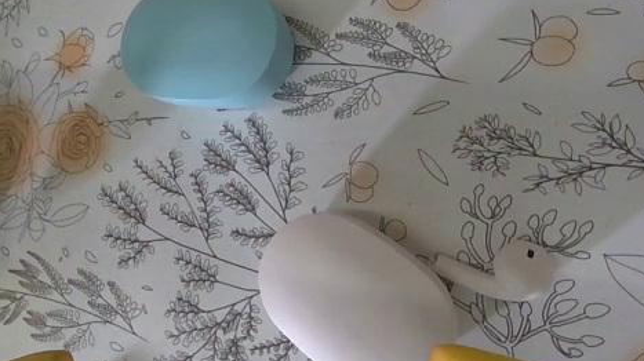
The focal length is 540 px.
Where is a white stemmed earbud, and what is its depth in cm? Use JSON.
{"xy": [504, 270], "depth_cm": 14.9}
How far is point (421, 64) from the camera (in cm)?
17.1
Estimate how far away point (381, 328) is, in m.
0.143
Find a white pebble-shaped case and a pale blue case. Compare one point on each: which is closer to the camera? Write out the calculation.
White pebble-shaped case: pixel (359, 302), depth ≈ 14.5 cm
Pale blue case: pixel (207, 43), depth ≈ 17.3 cm
Depths: 14.5 < 17.3
Closer to the camera: white pebble-shaped case
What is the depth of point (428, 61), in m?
0.170
